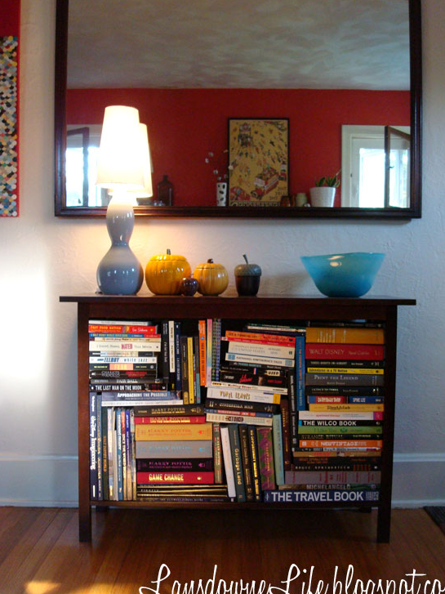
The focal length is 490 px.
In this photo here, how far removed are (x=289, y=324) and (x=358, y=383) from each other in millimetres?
309

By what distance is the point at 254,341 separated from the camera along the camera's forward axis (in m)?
1.66

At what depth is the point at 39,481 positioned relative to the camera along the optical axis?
2021 mm

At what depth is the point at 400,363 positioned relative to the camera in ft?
6.57

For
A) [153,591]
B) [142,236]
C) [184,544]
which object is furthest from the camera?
[142,236]

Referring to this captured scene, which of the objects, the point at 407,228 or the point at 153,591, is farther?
the point at 407,228

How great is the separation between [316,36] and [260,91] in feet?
0.99

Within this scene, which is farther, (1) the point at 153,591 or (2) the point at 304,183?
(2) the point at 304,183

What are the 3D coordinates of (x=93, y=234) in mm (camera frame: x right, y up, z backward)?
(-525, 256, -2004)

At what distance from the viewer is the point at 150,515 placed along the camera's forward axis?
1.91 m

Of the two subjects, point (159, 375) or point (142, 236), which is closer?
point (159, 375)

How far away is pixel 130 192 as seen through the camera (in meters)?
1.86

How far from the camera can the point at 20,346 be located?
2.03m

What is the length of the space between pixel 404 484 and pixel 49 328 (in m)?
1.59

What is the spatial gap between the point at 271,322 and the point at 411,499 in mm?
998

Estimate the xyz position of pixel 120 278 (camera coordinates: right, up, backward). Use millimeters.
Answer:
(-353, 65, -1702)

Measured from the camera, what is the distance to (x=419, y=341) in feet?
6.59

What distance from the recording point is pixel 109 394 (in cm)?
168

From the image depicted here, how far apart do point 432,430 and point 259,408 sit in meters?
0.84

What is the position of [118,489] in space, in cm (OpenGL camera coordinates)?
(-36, -66, -169)

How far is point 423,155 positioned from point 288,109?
1.89 feet

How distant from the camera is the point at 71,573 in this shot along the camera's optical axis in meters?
1.53

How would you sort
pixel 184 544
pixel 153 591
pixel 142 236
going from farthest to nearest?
1. pixel 142 236
2. pixel 184 544
3. pixel 153 591
